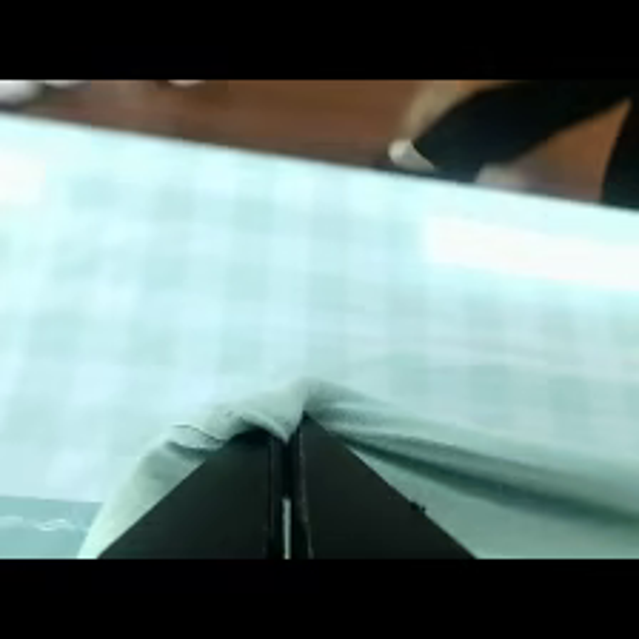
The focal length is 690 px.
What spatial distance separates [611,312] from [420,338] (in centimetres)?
20.8

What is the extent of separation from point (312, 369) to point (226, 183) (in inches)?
8.22

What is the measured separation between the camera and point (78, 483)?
52.2 cm

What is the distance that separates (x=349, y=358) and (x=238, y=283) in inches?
4.82

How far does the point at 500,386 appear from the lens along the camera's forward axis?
62.2 centimetres

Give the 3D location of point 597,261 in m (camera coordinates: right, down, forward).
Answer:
(0.312, -0.072, 0.713)

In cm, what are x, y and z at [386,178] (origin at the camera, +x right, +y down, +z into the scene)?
(9.1, -15.7, 70.6)

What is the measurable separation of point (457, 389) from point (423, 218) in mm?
186

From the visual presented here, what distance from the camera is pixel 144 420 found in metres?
0.552

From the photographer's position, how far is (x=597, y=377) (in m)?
0.643

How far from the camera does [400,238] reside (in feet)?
2.236

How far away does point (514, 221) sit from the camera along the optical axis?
2.352 ft

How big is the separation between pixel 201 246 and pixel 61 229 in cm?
12.6

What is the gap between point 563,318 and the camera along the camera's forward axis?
0.670 metres

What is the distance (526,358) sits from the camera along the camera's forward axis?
0.641 m

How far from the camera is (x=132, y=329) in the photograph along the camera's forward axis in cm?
59.2

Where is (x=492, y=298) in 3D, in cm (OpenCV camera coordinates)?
(18.9, -3.2, 66.8)

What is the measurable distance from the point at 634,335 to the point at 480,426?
20.6cm
